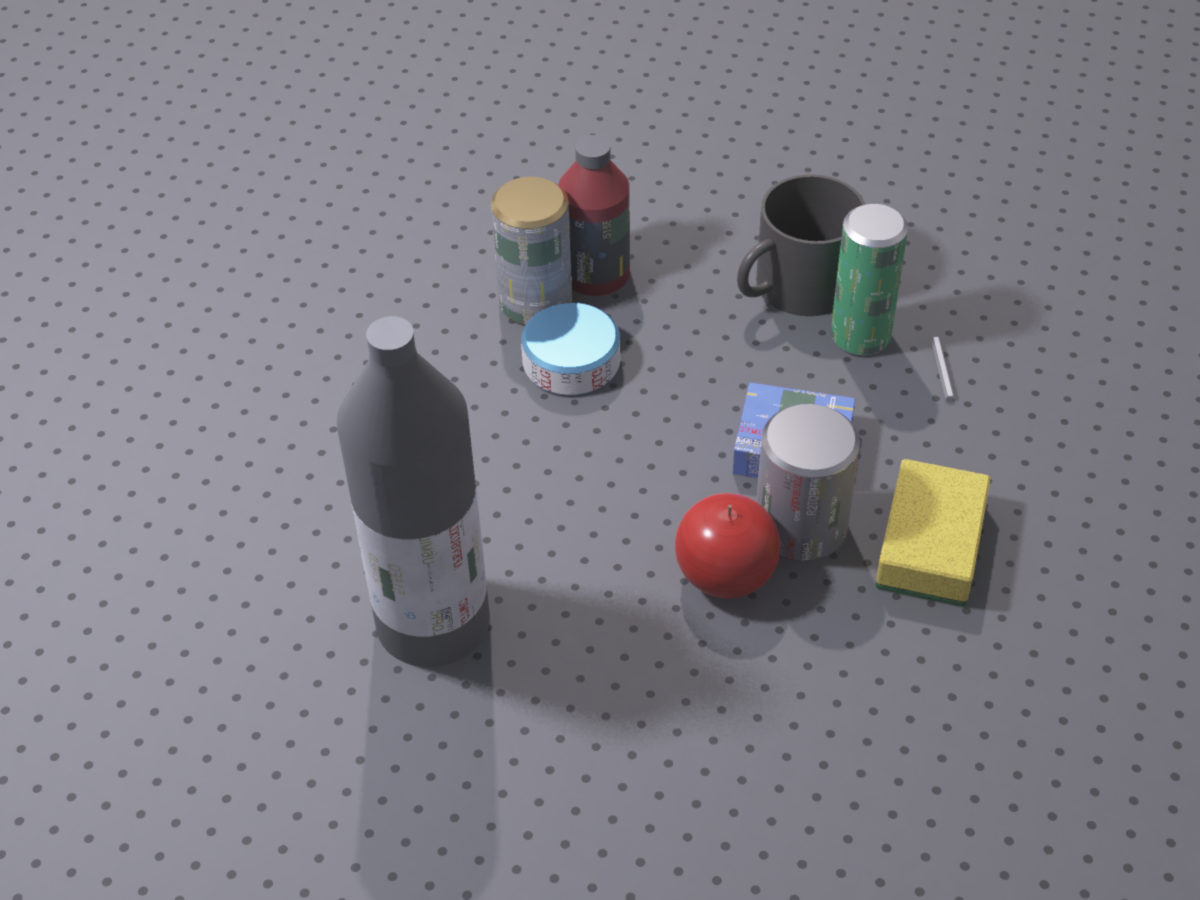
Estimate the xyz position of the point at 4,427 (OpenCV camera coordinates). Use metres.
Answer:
(-0.506, -0.019, 1.483)

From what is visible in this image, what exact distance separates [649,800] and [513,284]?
495 millimetres

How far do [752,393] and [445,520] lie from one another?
1.182ft

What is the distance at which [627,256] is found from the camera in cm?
156.8

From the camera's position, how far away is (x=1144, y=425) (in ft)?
4.80

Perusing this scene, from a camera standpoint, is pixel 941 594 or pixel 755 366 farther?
pixel 755 366

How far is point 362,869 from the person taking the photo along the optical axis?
120.5 cm

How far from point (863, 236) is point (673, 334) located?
0.671ft

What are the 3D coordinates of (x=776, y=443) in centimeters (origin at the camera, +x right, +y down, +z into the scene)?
(13.3, -0.5, 131.1)

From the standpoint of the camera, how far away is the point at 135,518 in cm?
141.5

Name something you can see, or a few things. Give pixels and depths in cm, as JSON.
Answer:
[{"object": "can", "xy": [531, 246], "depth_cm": 147.9}]

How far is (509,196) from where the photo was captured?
1.48 meters

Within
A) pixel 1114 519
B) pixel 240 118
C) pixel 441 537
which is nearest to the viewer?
pixel 441 537

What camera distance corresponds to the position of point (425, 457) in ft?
3.75

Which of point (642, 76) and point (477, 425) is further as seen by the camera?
point (642, 76)

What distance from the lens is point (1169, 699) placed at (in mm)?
1285

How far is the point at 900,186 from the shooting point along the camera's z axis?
1.67 metres

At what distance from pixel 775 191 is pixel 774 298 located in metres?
0.09
